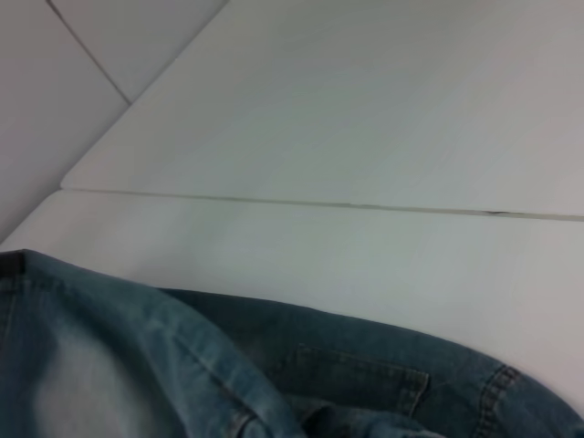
Operator: Estimate depth: the spot at (472, 298). [centimeters] Reply in plain English.
Robot: In camera coordinates, the spot at (472, 298) has a depth of 37.3 cm.
Operator: What's the z-distance of the spot at (438, 160) from the camera, in centimeters? Reply in plain English.
Robot: The spot at (438, 160) is at a depth of 48.7 cm.
Operator: depth of the spot at (474, 177)
[centimeters] Reply in plain English.
Robot: The distance from the camera to the spot at (474, 177) is 45.1 cm.
Operator: What is the range offset of the spot at (493, 51) behind the spot at (490, 359), in centimeters? Reply in plain English.
Robot: How much farther the spot at (493, 51) is than the spot at (490, 359) from the camera: 22.9 cm.
Operator: Estimate the camera's range to the spot at (218, 285). [centimeters] Reply in plain English.
Robot: The camera is separated from the spot at (218, 285) by 51.0 cm.
Operator: I need the actual distance from the spot at (472, 298) to the spot at (438, 160), not the on-screen one. [centimeters] Reply in plain English.
Robot: The estimated distance from the spot at (438, 160) to the spot at (472, 298) is 15.6 cm.
Operator: What's the as-the-crow-flies distance from the spot at (161, 68) to the spot at (218, 285), in centimeters? Reply in plain English.
Robot: The spot at (161, 68) and the spot at (218, 285) are 61.0 cm apart.
Operator: The spot at (161, 68) closer than 200 cm to the lens? (Y/N)
Robot: Y
